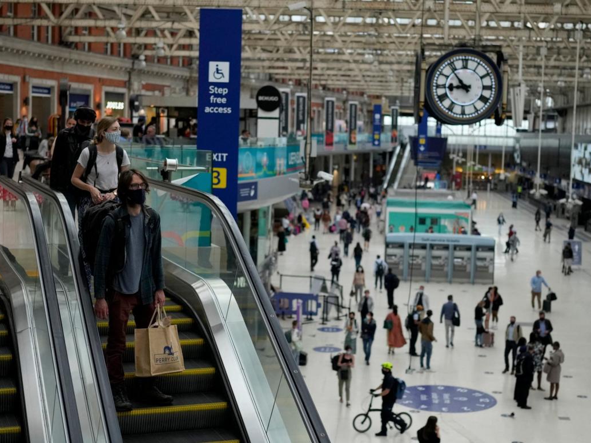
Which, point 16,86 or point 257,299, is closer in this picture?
point 257,299

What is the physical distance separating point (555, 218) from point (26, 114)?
36568 millimetres

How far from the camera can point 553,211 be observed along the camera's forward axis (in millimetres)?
62995

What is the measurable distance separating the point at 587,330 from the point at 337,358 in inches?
391

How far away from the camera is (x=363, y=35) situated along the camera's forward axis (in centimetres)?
4156

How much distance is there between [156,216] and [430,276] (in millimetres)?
27490

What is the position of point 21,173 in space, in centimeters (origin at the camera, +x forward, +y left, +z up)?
(988, 292, 51)

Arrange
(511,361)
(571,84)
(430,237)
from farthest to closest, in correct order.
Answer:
(571,84) → (430,237) → (511,361)

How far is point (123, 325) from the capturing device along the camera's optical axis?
5.68 m

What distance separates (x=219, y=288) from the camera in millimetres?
6871

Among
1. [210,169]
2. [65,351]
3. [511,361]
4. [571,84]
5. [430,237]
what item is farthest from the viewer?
[571,84]

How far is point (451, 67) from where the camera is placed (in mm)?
12273

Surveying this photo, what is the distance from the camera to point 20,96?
111 ft

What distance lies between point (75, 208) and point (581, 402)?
499 inches

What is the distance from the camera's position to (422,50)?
12.2 m

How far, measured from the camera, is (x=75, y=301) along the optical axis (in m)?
5.73

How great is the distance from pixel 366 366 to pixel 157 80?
29.8 meters

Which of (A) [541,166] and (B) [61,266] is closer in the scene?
(B) [61,266]

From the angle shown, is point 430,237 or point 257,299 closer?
point 257,299

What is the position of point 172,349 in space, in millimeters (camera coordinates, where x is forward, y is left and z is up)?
(5633, 745, -774)

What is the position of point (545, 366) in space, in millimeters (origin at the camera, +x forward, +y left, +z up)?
(17686, -4763, -2757)

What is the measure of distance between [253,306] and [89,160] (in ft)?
5.47

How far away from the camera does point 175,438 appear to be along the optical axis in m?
5.58
